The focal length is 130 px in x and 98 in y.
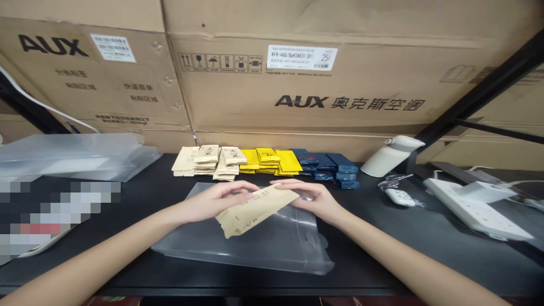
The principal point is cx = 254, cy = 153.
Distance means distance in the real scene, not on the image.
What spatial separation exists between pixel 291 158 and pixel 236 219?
0.269m

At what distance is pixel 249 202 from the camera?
221 mm

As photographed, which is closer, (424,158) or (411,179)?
(411,179)

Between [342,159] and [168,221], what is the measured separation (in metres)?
0.466

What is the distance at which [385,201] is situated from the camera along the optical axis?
364mm

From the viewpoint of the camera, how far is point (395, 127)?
41.4 centimetres

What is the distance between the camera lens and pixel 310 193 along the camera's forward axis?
0.826 ft

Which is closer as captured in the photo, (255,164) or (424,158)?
(255,164)

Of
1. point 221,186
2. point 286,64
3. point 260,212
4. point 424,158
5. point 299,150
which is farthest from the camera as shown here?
point 424,158

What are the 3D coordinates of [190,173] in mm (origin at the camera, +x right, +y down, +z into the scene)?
(-175, 72, 367)

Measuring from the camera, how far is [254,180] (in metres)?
0.412

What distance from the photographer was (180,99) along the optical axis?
35.0cm

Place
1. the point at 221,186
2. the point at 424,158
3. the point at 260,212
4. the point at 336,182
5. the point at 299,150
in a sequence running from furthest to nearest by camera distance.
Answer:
the point at 424,158 > the point at 299,150 > the point at 336,182 > the point at 221,186 > the point at 260,212

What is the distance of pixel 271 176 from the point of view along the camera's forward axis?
0.408 m

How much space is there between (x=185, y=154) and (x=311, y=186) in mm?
363

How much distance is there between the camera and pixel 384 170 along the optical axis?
1.401ft

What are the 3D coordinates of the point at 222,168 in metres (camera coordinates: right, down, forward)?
(-0.083, 0.049, 0.348)

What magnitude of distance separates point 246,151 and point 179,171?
20.7 cm

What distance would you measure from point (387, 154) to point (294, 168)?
29.7cm

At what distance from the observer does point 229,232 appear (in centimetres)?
17.6

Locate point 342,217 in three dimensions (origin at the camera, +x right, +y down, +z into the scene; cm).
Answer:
(14.1, 13.4, 21.4)

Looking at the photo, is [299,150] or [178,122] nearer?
[178,122]

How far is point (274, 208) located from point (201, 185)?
0.172 m
